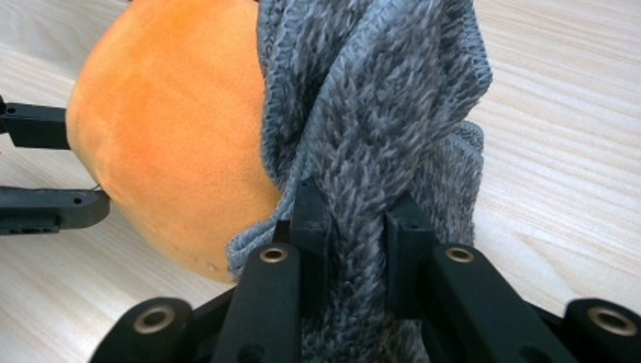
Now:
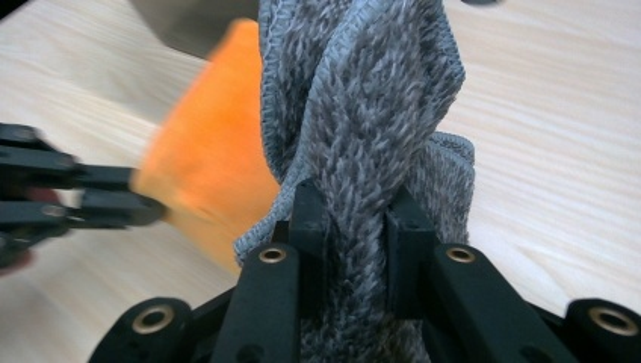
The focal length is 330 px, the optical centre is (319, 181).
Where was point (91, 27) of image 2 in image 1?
out of view
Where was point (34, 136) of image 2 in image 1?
moved
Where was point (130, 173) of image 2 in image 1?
moved
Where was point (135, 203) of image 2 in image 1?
moved
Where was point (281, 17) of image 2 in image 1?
moved
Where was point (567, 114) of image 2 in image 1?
[573, 79]
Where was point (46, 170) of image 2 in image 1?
moved
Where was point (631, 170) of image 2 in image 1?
[640, 144]
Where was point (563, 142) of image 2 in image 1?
[567, 113]
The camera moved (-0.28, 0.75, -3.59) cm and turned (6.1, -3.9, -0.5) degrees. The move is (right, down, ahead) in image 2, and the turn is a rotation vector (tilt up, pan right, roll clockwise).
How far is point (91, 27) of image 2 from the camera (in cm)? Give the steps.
In image 1: out of view, so can't triangulate
Estimated depth ≈ 40.5 cm
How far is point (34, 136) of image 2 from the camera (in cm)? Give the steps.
In image 1: it moved, so can't triangulate
Estimated depth ≈ 16.5 cm
